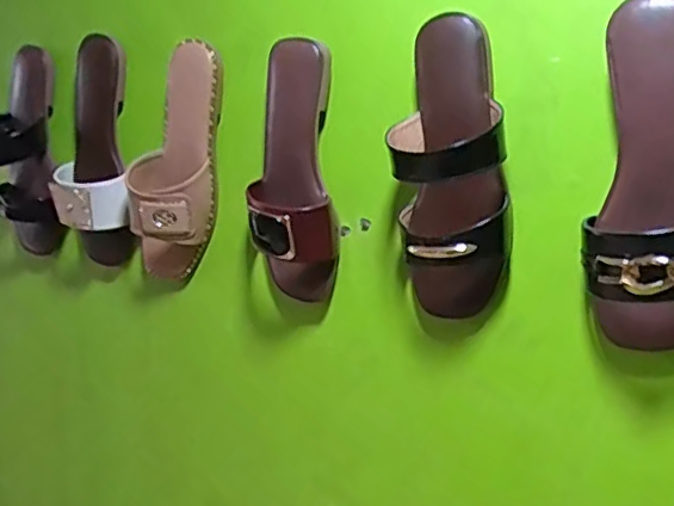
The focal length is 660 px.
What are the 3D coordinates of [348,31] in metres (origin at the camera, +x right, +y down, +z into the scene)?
(0.011, -0.198, 0.594)

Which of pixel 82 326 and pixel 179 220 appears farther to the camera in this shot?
pixel 82 326

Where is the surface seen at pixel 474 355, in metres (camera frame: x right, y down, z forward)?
(0.118, 0.088, 0.572)

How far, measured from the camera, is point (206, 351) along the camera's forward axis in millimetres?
731

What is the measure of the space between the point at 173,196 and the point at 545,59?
0.364 meters

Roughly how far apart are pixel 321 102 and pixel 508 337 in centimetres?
26.6

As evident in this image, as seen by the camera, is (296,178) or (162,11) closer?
(296,178)

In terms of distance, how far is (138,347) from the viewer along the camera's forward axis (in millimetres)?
776

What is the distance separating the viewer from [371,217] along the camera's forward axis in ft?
1.975

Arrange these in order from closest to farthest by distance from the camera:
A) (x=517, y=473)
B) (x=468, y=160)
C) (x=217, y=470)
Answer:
1. (x=468, y=160)
2. (x=517, y=473)
3. (x=217, y=470)

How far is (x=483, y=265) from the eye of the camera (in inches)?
21.00

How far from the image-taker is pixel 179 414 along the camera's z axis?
746 mm

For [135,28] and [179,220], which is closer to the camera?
[179,220]

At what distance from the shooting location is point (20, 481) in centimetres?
93.9

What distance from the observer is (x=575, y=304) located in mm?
523

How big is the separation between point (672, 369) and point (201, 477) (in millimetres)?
501

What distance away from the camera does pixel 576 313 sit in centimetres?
52.2

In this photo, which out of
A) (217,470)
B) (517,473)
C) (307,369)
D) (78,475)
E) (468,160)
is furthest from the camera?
(78,475)

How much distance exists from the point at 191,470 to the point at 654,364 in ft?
1.636

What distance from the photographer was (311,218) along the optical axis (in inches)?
22.81

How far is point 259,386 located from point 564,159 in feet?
1.249

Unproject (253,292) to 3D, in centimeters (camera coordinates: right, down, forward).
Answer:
(-8.5, 4.1, 67.4)

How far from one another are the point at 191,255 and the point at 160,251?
3.5 cm
